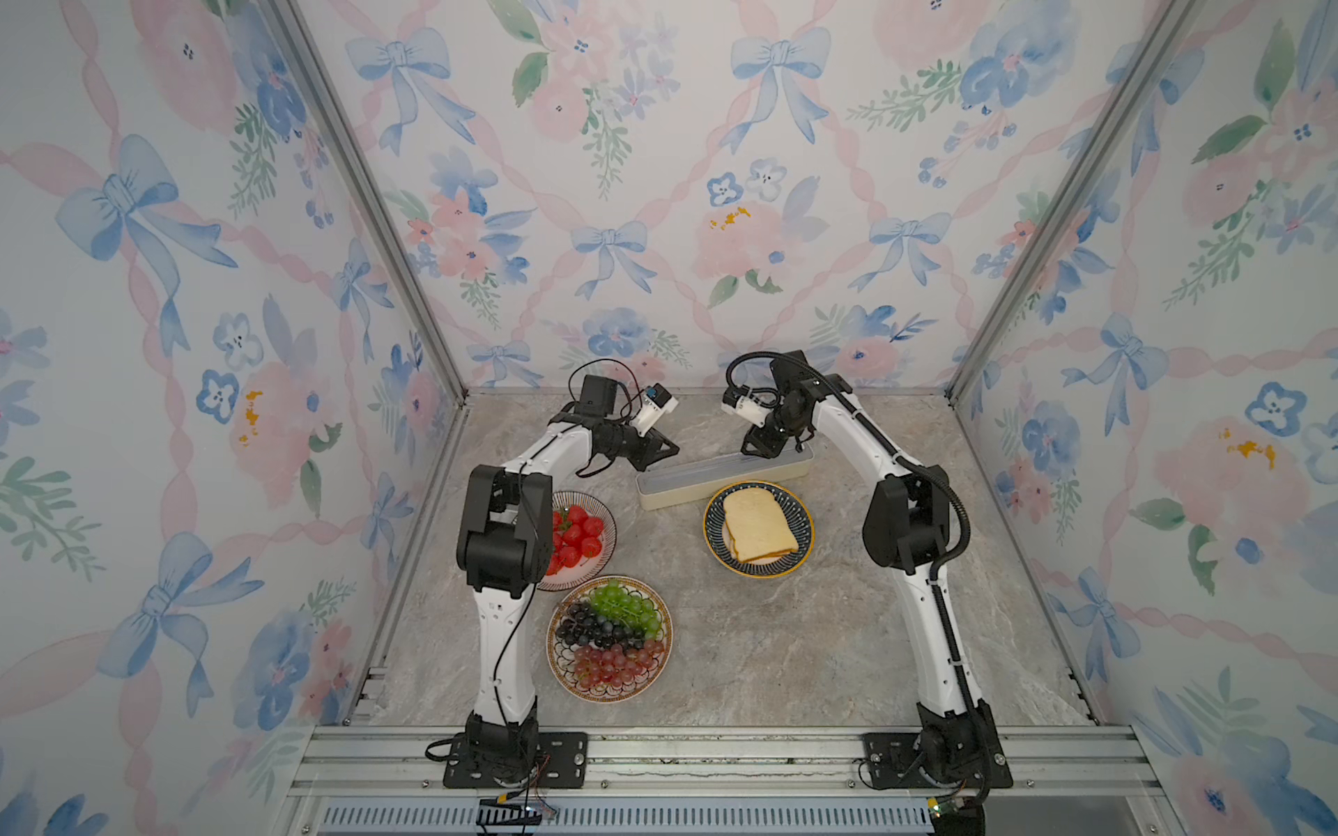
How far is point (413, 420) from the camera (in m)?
1.088
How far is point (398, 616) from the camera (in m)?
0.915
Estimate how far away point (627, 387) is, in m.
0.890
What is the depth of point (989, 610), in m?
0.905
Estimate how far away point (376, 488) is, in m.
0.942
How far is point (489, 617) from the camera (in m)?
0.607
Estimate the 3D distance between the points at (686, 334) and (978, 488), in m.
0.690
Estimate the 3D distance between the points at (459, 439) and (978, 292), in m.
1.152
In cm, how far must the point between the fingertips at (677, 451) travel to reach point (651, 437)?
11.2
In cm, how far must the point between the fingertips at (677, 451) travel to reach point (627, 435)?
13.0
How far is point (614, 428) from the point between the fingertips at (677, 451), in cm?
15.4
